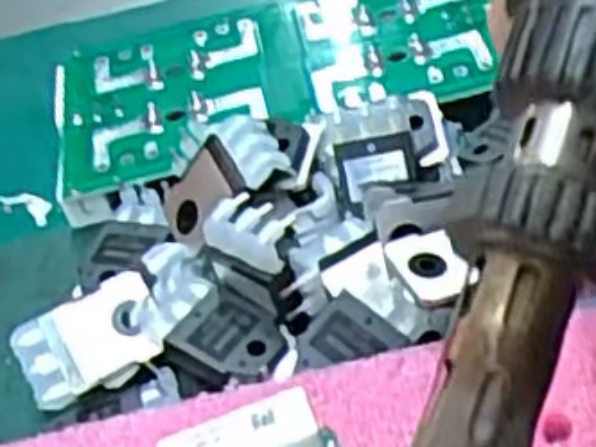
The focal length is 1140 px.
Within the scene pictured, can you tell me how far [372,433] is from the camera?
0.179 meters

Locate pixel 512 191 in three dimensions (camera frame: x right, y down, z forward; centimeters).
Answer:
(2.2, -0.3, 11.4)

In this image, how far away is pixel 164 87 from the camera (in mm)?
264

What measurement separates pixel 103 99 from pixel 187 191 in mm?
54

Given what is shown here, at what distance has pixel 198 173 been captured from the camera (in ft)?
0.723

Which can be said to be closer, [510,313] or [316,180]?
[510,313]

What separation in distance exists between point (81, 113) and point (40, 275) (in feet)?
0.139

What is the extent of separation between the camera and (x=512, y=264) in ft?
0.378

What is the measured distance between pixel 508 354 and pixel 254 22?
6.72 inches

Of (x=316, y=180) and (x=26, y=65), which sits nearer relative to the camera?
(x=316, y=180)

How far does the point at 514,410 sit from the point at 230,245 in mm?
97

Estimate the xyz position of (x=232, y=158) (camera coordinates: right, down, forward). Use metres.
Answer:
(-0.012, -0.012, 0.214)

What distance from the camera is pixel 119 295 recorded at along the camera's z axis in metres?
0.211

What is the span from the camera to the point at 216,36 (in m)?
0.272

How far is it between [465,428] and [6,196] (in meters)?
0.180

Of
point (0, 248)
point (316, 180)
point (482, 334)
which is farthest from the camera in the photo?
point (0, 248)

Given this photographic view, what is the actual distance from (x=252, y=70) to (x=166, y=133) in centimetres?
2.6

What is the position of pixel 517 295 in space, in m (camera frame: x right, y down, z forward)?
(0.022, 0.007, 0.115)

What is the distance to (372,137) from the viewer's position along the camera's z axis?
224 millimetres

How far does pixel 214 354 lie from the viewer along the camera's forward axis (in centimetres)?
20.1

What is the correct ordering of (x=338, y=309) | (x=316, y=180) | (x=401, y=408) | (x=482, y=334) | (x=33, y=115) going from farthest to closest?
(x=33, y=115), (x=316, y=180), (x=338, y=309), (x=401, y=408), (x=482, y=334)

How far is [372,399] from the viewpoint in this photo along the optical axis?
184 mm

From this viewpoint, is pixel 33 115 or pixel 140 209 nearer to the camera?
pixel 140 209
